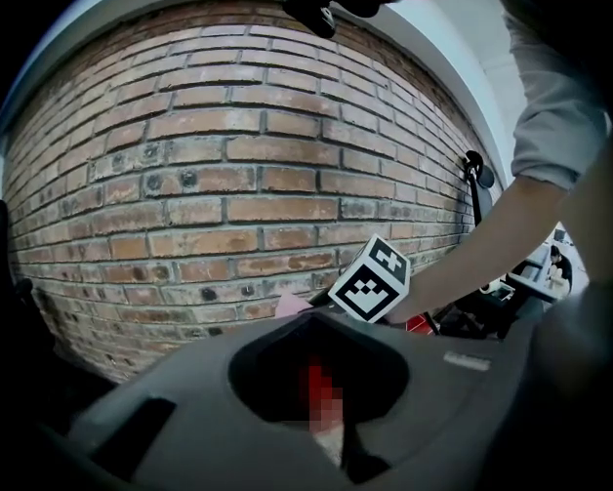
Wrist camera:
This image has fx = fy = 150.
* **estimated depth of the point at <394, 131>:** 0.32m
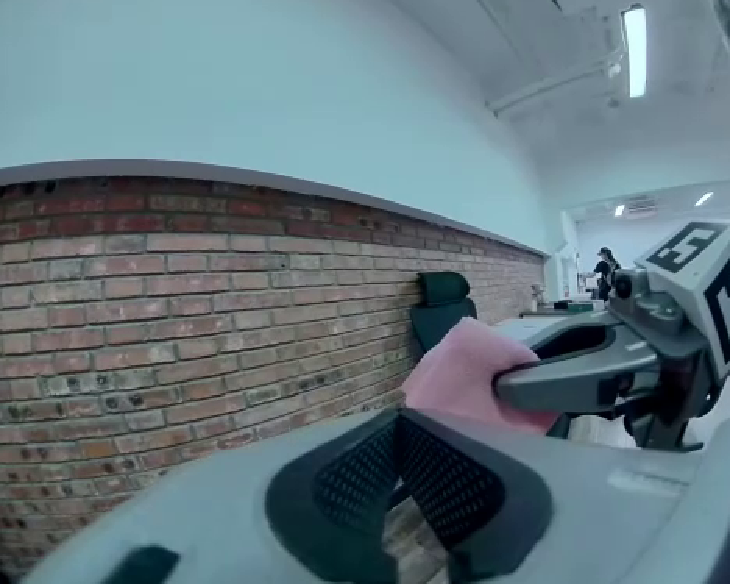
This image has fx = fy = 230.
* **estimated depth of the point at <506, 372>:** 0.14m
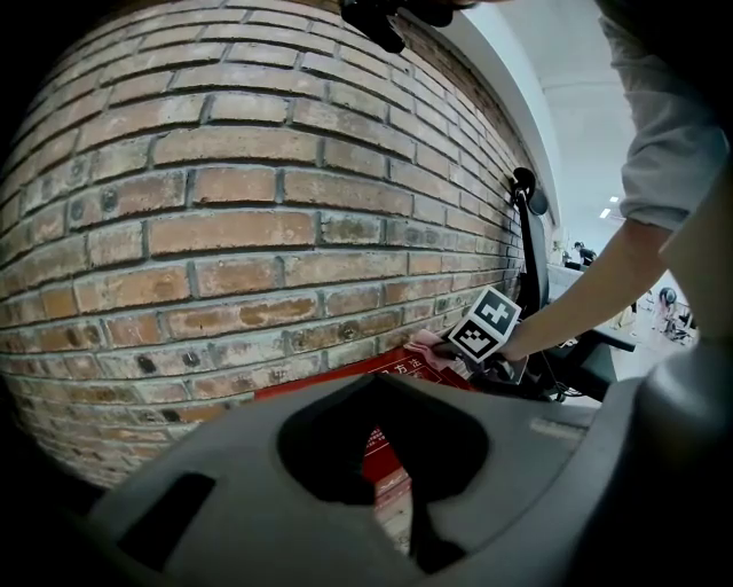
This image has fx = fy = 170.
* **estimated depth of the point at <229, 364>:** 0.22m
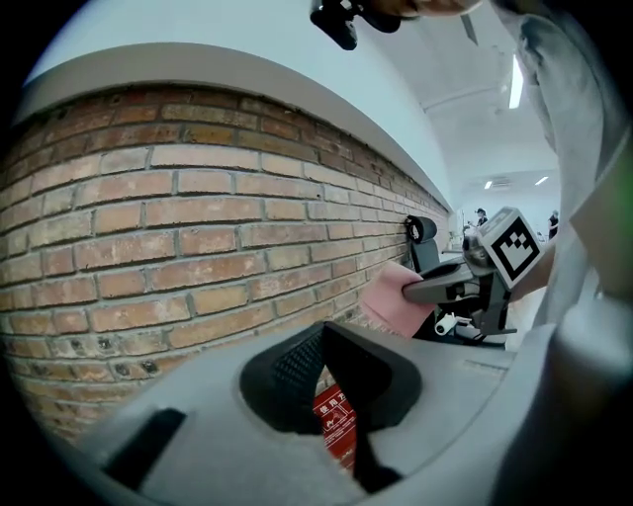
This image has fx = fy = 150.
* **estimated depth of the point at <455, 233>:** 1.64m
